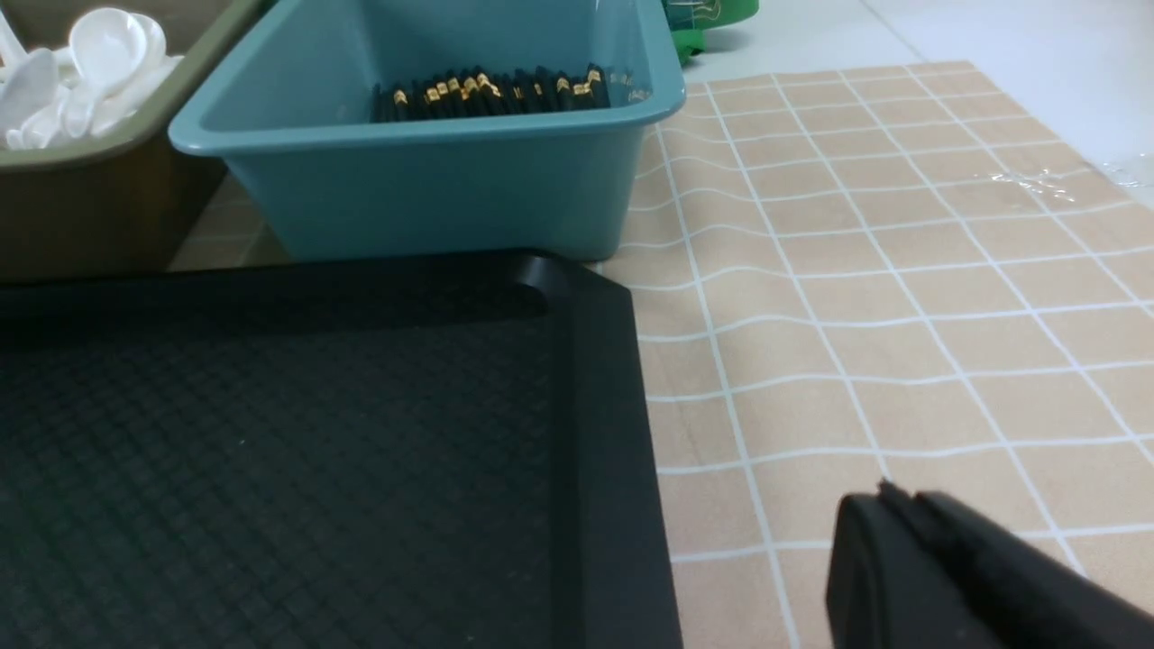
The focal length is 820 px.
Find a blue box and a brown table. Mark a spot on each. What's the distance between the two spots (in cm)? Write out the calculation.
Blue box: pixel (432, 181), depth: about 36.7 cm
Brown table: pixel (857, 315), depth: about 37.3 cm
Offset across the image: about 20.2 cm
Depth offset = 37.3 - 36.7 = 0.6 cm
Straight-line distance = sqrt(offset across the image^2 + depth offset^2) = sqrt(20.2^2 + 0.6^2) = 20.2 cm
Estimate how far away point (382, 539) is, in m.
0.284
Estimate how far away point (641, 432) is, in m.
0.280
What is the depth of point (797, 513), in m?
0.285
